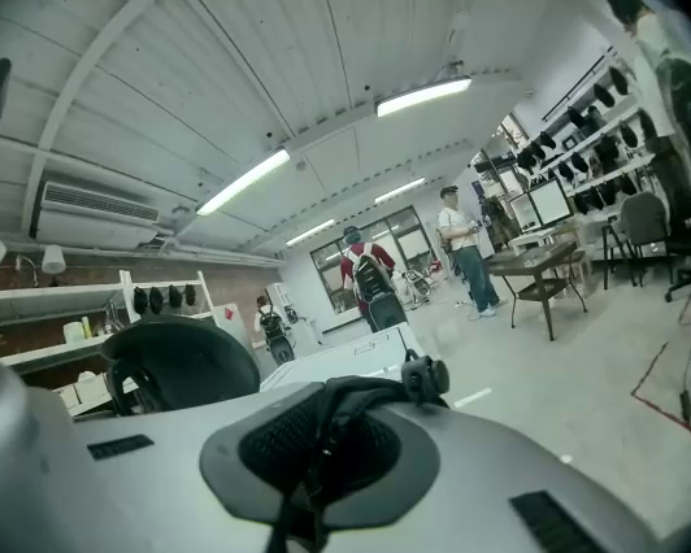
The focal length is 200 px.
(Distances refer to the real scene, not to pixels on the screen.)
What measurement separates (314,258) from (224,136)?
11.106ft

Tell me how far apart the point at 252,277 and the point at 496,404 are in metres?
5.011

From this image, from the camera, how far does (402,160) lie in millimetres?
3624

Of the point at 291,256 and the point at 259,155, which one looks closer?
the point at 259,155

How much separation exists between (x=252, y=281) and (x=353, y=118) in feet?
13.215

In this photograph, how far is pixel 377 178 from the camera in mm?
3951

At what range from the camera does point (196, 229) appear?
108.16 inches

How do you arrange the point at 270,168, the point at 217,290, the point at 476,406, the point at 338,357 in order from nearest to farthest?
the point at 338,357 → the point at 476,406 → the point at 270,168 → the point at 217,290

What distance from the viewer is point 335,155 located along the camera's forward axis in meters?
2.724

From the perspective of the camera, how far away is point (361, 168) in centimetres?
339.5

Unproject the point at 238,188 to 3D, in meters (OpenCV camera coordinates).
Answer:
(-1.152, -0.973, 1.879)

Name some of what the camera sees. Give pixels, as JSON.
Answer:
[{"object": "black garment", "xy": [351, 410]}, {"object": "chair", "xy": [177, 358]}]

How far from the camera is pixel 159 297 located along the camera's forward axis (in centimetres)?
143.1

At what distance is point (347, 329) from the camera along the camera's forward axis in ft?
14.924

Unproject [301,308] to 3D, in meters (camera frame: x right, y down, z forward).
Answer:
(-1.078, 0.790, 4.755)

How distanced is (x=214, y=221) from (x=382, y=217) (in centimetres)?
387.7

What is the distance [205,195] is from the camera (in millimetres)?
2167

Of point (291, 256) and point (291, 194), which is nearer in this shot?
point (291, 194)
